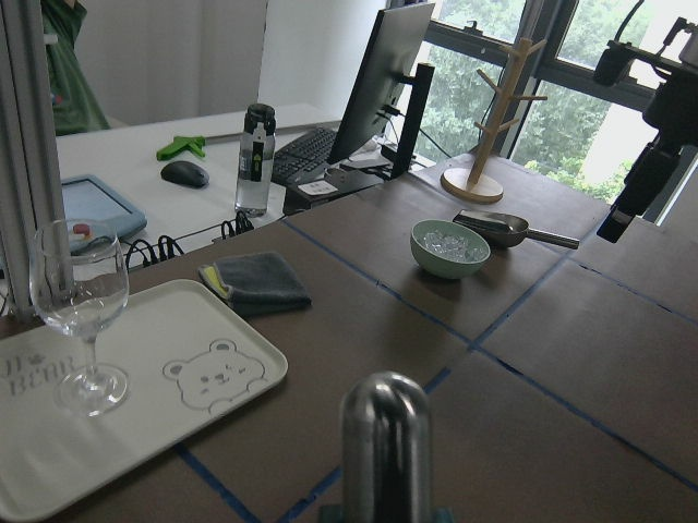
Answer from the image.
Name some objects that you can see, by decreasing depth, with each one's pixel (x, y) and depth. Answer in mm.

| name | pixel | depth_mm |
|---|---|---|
| black keyboard | [303, 159] | 1141 |
| green clip | [194, 144] | 1083 |
| black computer monitor | [397, 35] | 1060 |
| black computer mouse | [183, 172] | 976 |
| clear water bottle | [257, 138] | 972 |
| metal scoop | [502, 230] | 879 |
| green bowl | [444, 248] | 793 |
| gray cloth | [252, 284] | 646 |
| beige bear tray | [189, 361] | 535 |

